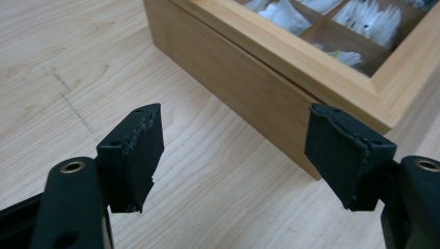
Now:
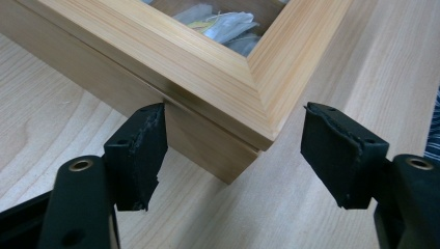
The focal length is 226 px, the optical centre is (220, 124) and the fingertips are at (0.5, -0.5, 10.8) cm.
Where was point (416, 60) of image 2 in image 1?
out of view
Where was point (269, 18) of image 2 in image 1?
[373, 58]
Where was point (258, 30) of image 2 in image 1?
[362, 65]
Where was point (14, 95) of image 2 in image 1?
[165, 90]
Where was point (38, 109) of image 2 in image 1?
[180, 101]
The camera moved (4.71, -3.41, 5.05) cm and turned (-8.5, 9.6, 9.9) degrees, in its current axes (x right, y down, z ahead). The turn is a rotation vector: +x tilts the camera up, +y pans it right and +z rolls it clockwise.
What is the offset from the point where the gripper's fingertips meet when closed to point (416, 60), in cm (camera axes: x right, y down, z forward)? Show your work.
In image 1: out of view, so can't triangulate
Estimated depth ≈ 21.9 cm
Right of the camera ≈ 19.2 cm
Down from the camera ≈ -6.3 cm
Offset = (right, down, depth) - fingertips = (19.2, -6.3, 21.9) - (0.5, -0.5, 10.8) = (18.7, -5.8, 11.1) cm
Is that point where the fingertips would close? no
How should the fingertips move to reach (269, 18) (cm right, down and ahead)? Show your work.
In image 1: (373, 58)
Lens distortion: small
Corrected for the turn = (373, 58) rotated by (8.5, -9.6, -9.9) degrees = (315, 6)
Parallax in x = 315 - 269 = 46 px
Pixels from centre = 315 - 220 = 95 px
Depth = (focal length * move right - pixels from centre * move ahead) / parallax = (226 * 4.71 - 95 * 5.05) / 46 = (1064.46 - 479.75) / 46 = 584.71 / 46 = 12.7 cm
Right of the camera = (x - centre x) * depth / focal length = (269 - 220) * 12.7 / 226 = 2.8 cm
Down from the camera = (y - centre y) * depth / focal length = (18 - 124) * 12.7 / 226 = -6.0 cm
Offset = (right, down, depth) - fingertips = (2.8, -6.0, 12.7) - (0.5, -0.5, 10.8) = (2.3, -5.5, 1.9) cm
Is that point where the fingertips would close? no
